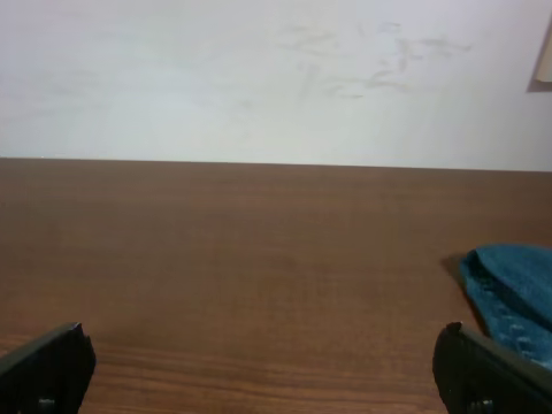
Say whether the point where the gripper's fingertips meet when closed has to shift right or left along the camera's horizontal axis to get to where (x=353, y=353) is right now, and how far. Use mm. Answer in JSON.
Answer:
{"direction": "right", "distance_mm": 65}

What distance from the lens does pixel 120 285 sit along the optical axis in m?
0.359

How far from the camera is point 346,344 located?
12.00 inches

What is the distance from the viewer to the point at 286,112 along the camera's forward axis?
1.919 feet

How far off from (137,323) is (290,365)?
136 mm

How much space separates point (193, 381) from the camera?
0.894 ft

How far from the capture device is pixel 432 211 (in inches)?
19.68

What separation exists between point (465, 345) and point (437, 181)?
540mm

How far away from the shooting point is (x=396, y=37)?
0.528 m

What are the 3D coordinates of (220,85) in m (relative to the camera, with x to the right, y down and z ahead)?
(-0.086, -0.186, 0.569)

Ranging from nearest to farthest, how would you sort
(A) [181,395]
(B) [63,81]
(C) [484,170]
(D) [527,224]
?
(A) [181,395], (D) [527,224], (B) [63,81], (C) [484,170]

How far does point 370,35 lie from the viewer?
528mm

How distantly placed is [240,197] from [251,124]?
14.0 centimetres

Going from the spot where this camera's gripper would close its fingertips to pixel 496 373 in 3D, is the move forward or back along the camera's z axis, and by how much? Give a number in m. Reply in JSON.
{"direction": "back", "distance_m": 0.021}

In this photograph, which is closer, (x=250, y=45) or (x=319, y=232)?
(x=319, y=232)

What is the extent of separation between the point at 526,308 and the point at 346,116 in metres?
0.362

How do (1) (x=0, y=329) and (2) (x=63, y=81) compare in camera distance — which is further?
(2) (x=63, y=81)

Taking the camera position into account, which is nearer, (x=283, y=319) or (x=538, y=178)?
(x=283, y=319)

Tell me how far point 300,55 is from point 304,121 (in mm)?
98

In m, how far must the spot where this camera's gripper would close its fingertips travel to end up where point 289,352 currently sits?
0.218

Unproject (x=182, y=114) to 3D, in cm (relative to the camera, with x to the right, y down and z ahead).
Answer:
(-15.1, -14.9, 59.3)

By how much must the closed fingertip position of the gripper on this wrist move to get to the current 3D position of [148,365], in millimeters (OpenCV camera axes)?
(-94, 87, 188)

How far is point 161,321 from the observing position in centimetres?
32.2

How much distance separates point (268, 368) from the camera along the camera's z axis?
28.3 centimetres

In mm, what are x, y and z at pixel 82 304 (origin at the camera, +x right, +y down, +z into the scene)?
(-179, 90, 336)

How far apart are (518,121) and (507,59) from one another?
99 mm

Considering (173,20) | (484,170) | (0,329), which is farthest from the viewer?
(484,170)
